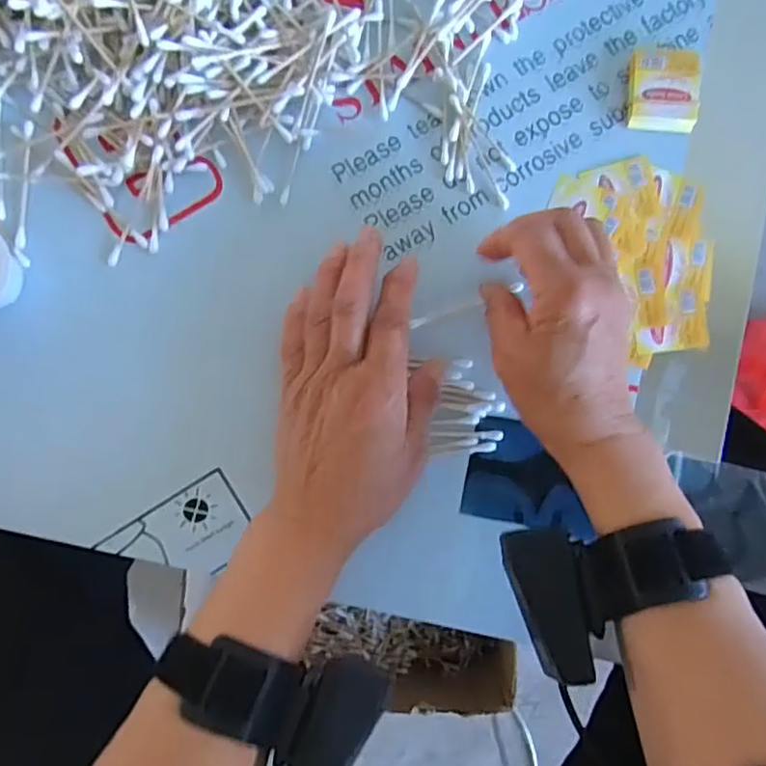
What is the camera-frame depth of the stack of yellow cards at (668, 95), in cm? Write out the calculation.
Edge pixels: (663, 47), (663, 132)
Actual size across the line of sight ≈ 5.1 cm
Size in the image = 132 - 47 = 85 px
Focal length ≈ 630 px
Depth = focal length * actual size / size in the image = 630 * 5.1 / 85 = 37.8 cm
